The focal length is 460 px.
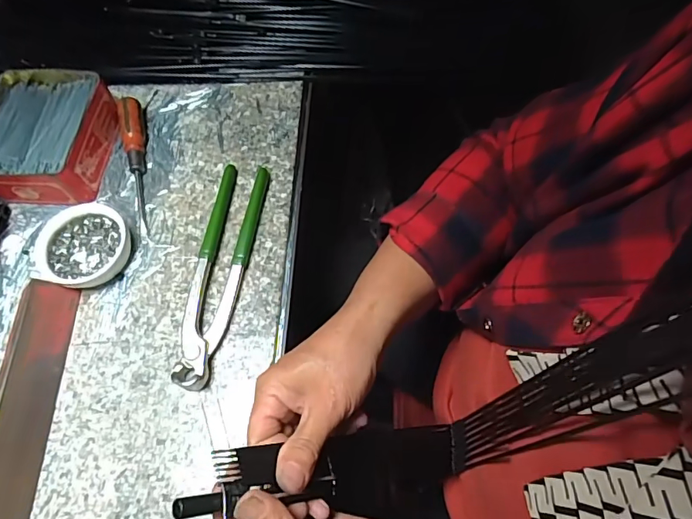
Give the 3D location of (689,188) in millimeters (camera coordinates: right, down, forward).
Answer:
(145, -30, 195)

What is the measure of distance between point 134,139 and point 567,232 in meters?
0.383

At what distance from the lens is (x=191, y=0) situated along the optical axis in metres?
0.489

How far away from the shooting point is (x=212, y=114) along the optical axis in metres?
0.471

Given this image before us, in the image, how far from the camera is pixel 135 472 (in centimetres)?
32.8

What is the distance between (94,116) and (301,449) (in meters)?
0.362

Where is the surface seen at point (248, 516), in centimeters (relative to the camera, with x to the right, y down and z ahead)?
(-5.1, 13.4, 24.1)

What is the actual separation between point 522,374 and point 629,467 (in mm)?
80

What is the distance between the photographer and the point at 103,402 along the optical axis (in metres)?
0.349

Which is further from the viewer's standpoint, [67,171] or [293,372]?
[67,171]

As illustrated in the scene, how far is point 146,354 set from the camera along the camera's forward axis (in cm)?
36.5

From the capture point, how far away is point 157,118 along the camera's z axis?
1.549ft

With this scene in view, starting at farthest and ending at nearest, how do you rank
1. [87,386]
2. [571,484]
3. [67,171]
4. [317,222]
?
[317,222] → [67,171] → [87,386] → [571,484]

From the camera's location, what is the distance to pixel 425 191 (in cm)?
37.6

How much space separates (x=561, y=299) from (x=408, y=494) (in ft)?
1.001

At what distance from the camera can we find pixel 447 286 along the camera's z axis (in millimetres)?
355

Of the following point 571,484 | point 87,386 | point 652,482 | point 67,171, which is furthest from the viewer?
point 67,171

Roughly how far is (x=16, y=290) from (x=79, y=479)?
0.560ft

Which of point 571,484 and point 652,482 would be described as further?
point 571,484

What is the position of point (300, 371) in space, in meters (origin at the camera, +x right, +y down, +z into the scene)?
(-0.029, 0.072, 0.295)

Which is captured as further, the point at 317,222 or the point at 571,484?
the point at 317,222

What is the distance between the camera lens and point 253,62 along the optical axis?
1.627 ft

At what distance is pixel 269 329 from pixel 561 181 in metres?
0.235
